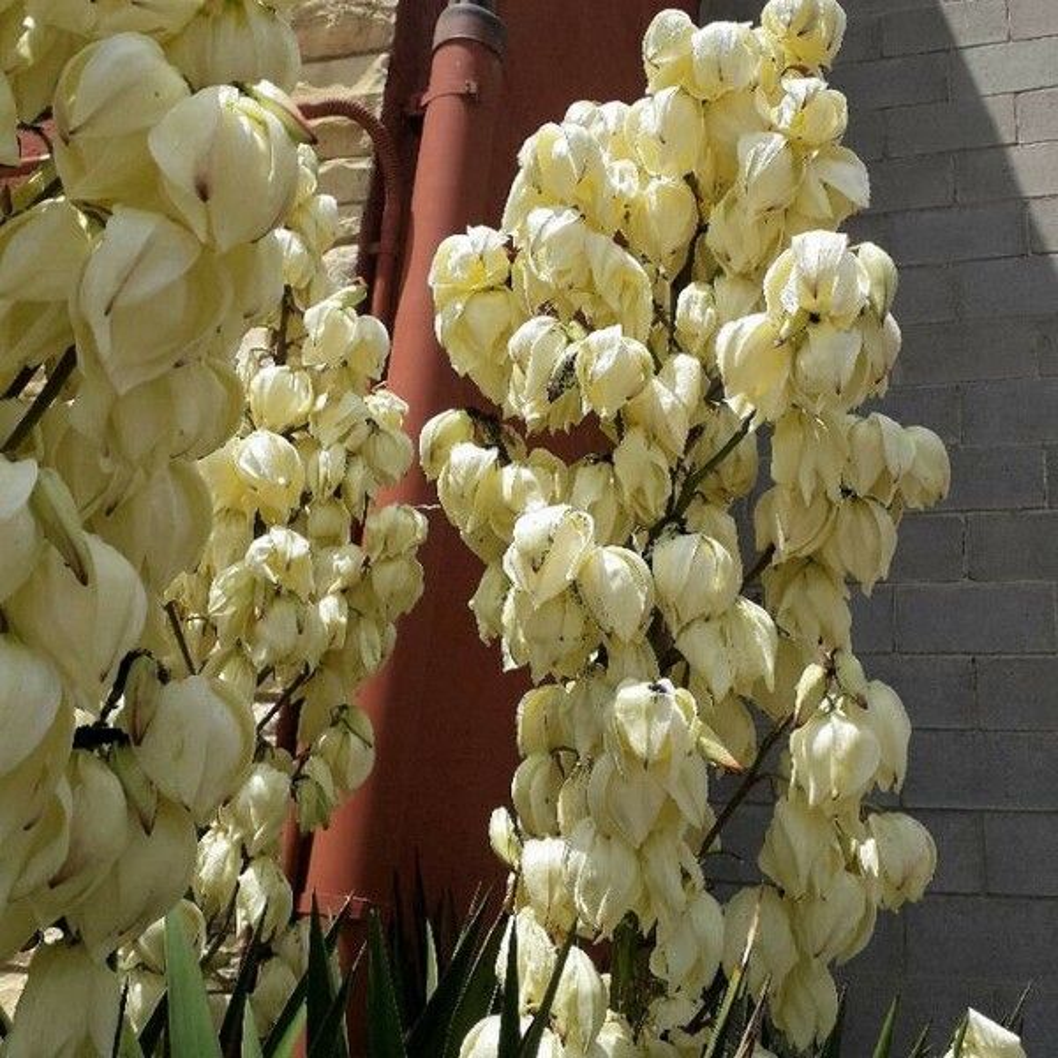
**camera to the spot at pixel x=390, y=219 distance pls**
roughly 14ft

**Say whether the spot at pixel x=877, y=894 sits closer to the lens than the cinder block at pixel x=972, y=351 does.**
yep

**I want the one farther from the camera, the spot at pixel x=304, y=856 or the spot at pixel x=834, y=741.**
the spot at pixel x=304, y=856

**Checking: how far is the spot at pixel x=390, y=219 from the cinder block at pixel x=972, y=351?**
roughly 5ft

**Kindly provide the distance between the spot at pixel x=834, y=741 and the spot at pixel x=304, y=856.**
roughly 5ft

